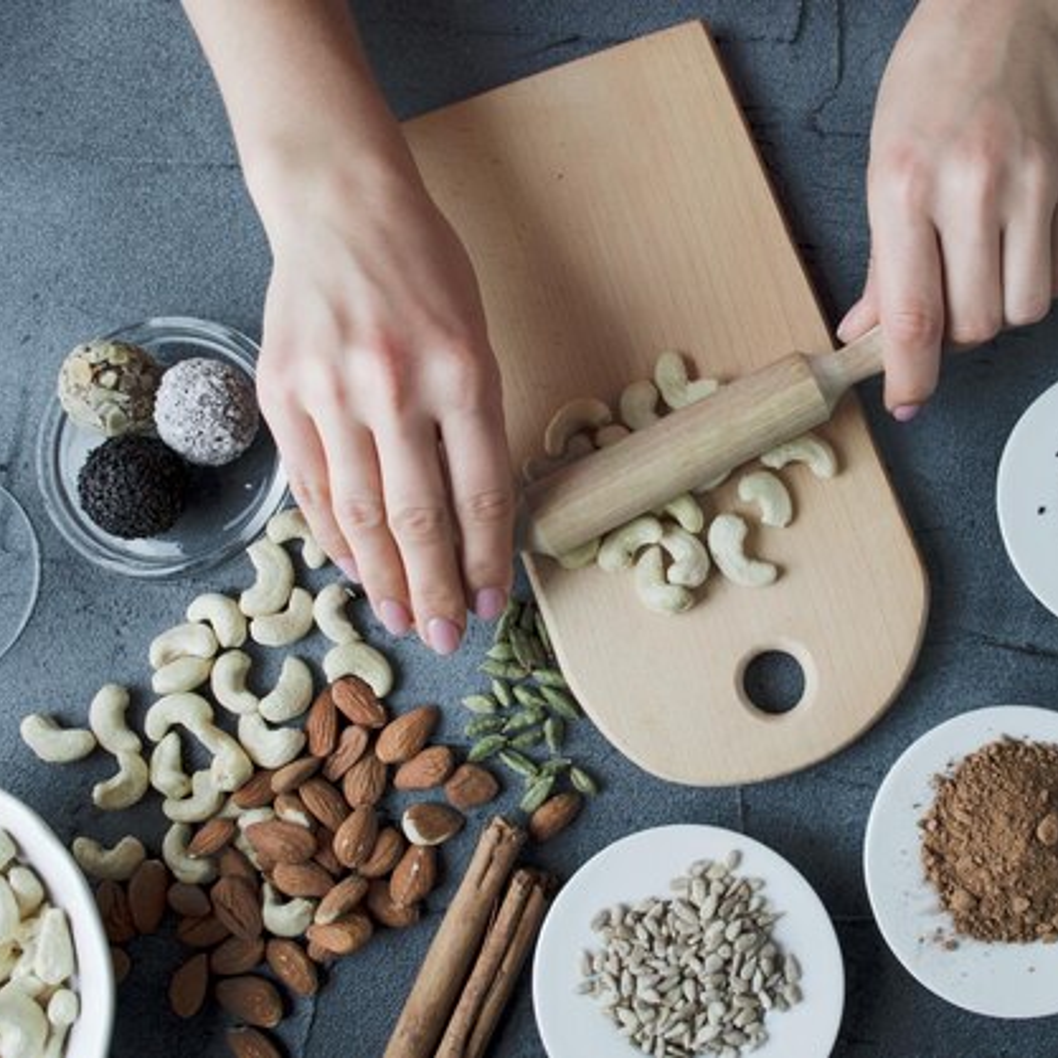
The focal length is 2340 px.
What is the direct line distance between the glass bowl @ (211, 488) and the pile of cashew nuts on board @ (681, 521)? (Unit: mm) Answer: My estimate is 177mm.
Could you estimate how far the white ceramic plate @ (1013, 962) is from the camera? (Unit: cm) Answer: I'd say 82.1cm.
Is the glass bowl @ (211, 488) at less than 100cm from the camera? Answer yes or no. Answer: yes
